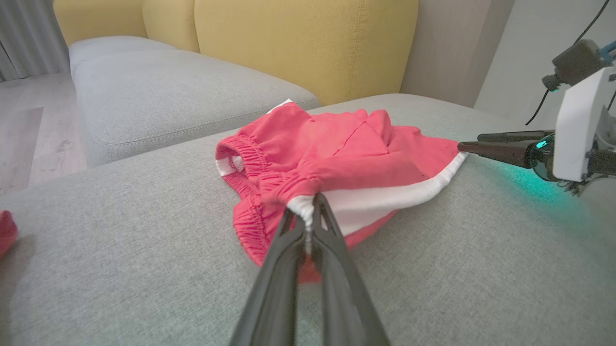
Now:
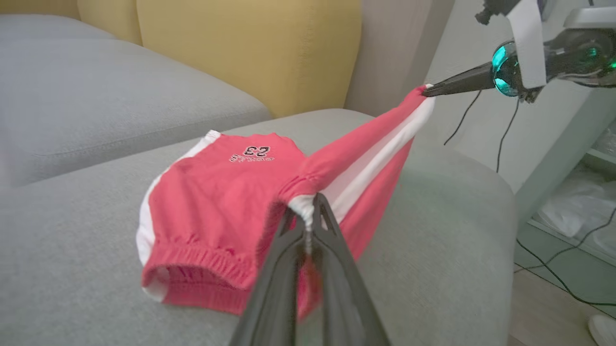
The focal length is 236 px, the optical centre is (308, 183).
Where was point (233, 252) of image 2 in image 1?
hidden
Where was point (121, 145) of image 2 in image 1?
[183, 134]
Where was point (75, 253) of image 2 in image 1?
[138, 220]
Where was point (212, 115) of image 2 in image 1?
[265, 106]
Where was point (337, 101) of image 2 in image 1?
[391, 87]
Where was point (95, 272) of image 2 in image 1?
[155, 239]
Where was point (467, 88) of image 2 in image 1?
moved
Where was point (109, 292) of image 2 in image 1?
[169, 260]
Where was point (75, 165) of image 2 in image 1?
[143, 153]
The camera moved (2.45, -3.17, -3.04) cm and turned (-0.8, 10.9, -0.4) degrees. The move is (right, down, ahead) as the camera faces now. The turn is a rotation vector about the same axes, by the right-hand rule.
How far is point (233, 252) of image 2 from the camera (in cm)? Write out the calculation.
In image 1: hidden, so can't triangulate
Depth ≈ 17.6 cm
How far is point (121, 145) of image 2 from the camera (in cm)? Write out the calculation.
In image 1: (183, 134)
Lens distortion: small
Without the rotation = (183, 134) rotated by (0.8, -10.9, 0.4) degrees = (118, 123)
Parallax in y = 123 - 145 = -22 px
Pixels from centre = 123 - 183 = -60 px
Depth = (focal length · move down - pixels from centre · move ahead) / parallax = (236 · (-3.17) - (-60) · (-3.04)) / (-22) = (-748.12 - 182.4) / (-22) = -930.52 / (-22) = 42.3 cm
